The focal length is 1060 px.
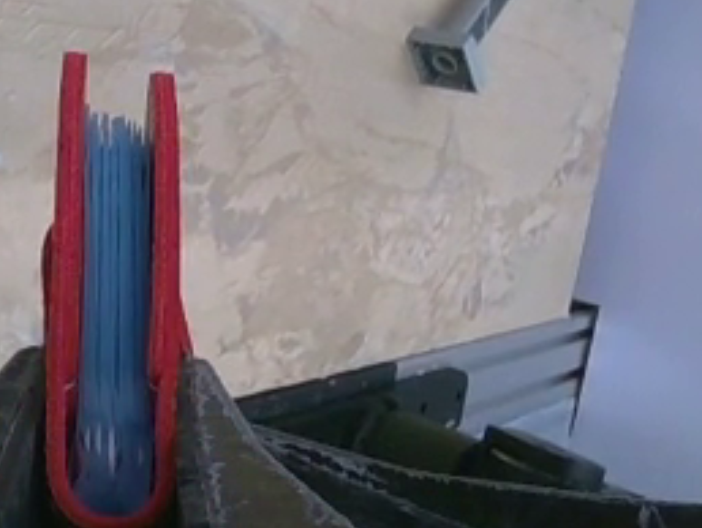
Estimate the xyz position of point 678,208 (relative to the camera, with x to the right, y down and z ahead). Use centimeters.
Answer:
(22.0, -4.0, 77.0)

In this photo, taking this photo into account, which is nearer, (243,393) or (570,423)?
(243,393)

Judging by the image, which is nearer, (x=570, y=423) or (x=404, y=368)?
(x=404, y=368)

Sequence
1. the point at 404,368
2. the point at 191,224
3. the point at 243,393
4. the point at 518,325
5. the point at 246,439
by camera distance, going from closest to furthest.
1. the point at 246,439
2. the point at 191,224
3. the point at 243,393
4. the point at 404,368
5. the point at 518,325

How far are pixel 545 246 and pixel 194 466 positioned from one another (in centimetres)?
63.9

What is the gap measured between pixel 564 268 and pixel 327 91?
33.1 centimetres

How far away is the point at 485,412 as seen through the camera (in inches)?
27.75

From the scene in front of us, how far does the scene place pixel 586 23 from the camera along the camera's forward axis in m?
0.690

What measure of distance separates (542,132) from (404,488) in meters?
0.538

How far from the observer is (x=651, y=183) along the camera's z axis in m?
0.776

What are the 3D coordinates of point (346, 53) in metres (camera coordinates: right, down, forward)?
(-0.003, -0.096, 0.485)

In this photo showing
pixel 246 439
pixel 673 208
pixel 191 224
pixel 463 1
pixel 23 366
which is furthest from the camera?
pixel 673 208

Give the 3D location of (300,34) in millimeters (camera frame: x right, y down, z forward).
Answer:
(-22, -98, 452)

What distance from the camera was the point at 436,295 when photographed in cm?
61.7

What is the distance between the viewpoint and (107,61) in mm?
365

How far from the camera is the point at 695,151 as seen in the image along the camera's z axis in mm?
760

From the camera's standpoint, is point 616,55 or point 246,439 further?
point 616,55

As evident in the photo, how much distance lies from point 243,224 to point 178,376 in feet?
1.095

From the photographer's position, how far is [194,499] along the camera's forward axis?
9.6 cm

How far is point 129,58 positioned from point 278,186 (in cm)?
11.4

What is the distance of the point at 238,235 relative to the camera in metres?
0.453

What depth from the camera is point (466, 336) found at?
661mm

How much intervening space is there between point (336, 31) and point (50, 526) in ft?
1.259
